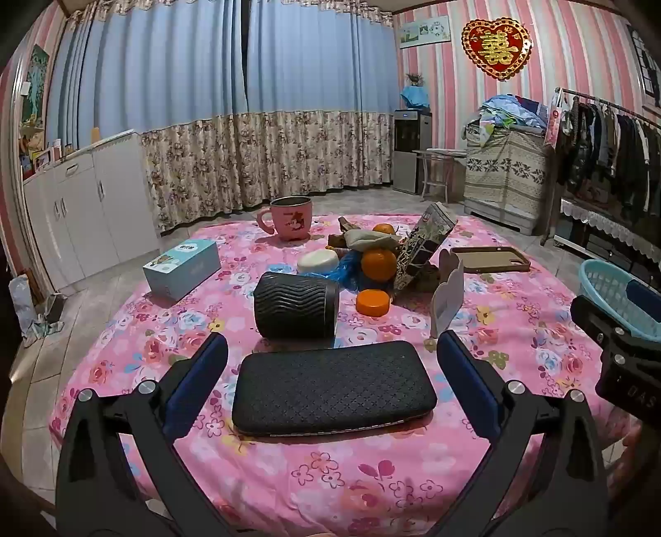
### which is nearer, the point at x=440, y=60 or the orange lid at pixel x=373, y=302
the orange lid at pixel x=373, y=302

### which is nearer, the point at x=234, y=408 or the point at x=322, y=228
the point at x=234, y=408

### which is nearer, the point at x=293, y=320 or the point at x=143, y=169
the point at x=293, y=320

### which is nearer, the point at x=241, y=275 or the point at x=131, y=146
the point at x=241, y=275

### Find the real distance, not the image one, between the orange lid at pixel x=373, y=302 and the point at x=241, y=275. Give it in cm.
20.2 cm

### how far apart the point at x=131, y=146 and the point at x=293, y=320
Give it in cm.
170.3 cm

